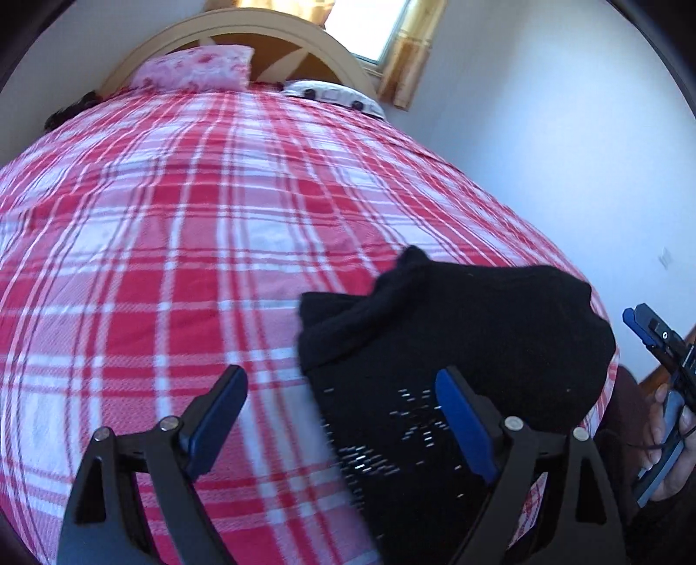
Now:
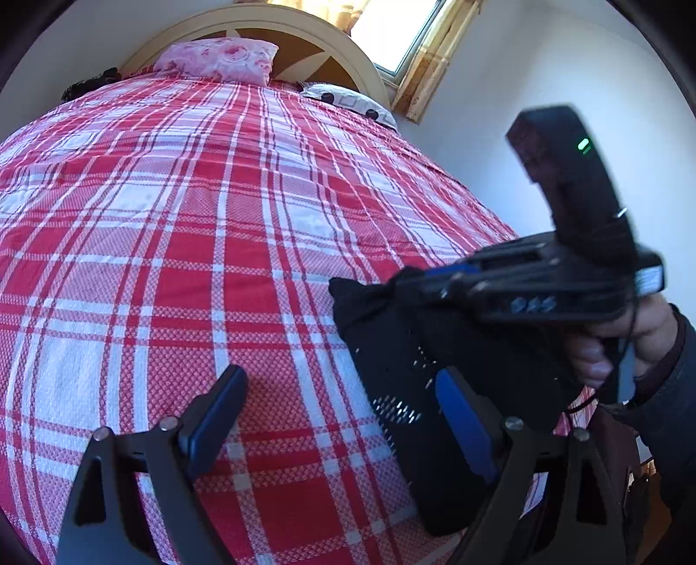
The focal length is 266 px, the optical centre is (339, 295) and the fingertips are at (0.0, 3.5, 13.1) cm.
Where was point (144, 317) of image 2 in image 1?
[96, 368]
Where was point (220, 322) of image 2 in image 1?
[164, 368]
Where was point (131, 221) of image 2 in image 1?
[87, 265]
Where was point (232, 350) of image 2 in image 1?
[175, 397]
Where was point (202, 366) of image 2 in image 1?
[146, 416]
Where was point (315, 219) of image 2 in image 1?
[276, 233]
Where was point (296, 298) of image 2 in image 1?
[245, 331]
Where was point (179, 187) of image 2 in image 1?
[135, 219]
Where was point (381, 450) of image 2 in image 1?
[335, 498]
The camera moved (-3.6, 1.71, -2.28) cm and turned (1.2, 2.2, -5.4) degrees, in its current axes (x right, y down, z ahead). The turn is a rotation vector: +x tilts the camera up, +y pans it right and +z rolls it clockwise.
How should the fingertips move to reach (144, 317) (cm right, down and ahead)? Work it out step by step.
Match in image 1: (96, 368)
Lens distortion: too large to triangulate
Depth ≈ 11.1 cm
Right of the camera ≈ -10.2 cm
Down from the camera ≈ 1.2 cm
Offset = (right, down, depth) - fingertips = (-10.2, 1.2, 11.1) - (0.0, 3.5, 13.1) = (-10.2, -2.3, -2.0) cm
Between the fingers? no
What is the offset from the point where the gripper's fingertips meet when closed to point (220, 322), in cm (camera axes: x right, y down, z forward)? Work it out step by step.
Match in image 1: (164, 368)
Lens distortion: too large to triangulate
Depth ≈ 13.2 cm
Right of the camera ≈ -6.4 cm
Down from the camera ≈ 1.4 cm
Offset = (right, down, depth) - fingertips = (-6.4, 1.4, 13.2) - (0.0, 3.5, 13.1) = (-6.4, -2.1, 0.1) cm
Between the fingers? no
